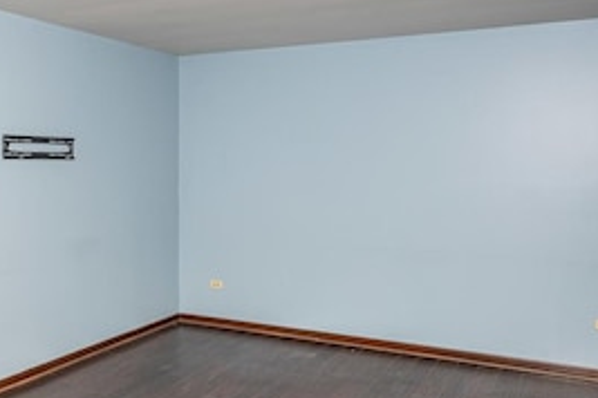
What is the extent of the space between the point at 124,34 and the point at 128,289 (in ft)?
7.04

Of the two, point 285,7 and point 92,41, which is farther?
point 92,41

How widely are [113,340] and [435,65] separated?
3.42 meters

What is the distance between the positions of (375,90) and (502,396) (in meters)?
2.45

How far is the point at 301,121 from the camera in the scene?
5664mm

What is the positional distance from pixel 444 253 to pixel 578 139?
1274 mm

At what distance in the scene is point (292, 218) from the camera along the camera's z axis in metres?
5.77

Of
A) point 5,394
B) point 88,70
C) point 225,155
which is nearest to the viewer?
point 5,394

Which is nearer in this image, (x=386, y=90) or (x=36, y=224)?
(x=36, y=224)

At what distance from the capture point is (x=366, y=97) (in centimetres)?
544

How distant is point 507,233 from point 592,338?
2.95 ft

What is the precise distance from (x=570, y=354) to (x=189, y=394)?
273 cm

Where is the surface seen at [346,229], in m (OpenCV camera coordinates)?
(0.36, 0.24, 5.58)

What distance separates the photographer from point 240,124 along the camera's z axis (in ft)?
19.3

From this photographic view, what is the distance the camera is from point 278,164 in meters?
5.78

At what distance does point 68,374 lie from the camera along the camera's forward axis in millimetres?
4637

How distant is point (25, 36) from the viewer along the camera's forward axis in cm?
432

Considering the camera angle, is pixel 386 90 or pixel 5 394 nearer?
pixel 5 394

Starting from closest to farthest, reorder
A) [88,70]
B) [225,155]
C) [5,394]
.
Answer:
[5,394]
[88,70]
[225,155]

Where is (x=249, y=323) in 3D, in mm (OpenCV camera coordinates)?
(-477, 1111, 5966)

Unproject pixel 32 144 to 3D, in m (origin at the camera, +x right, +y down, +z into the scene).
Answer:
(-1.89, -0.39, 4.40)

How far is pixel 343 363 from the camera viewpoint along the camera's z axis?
5.12 m

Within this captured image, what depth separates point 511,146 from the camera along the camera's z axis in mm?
5053
